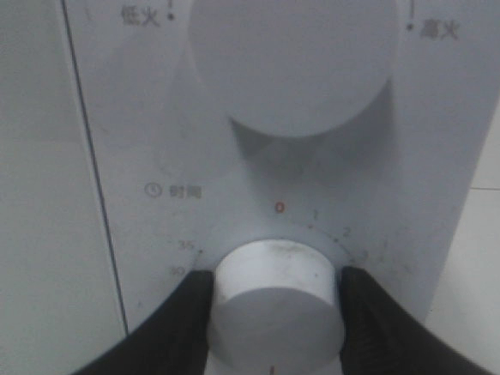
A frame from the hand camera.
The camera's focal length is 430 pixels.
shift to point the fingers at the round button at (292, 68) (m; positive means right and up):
0.003, 0.065
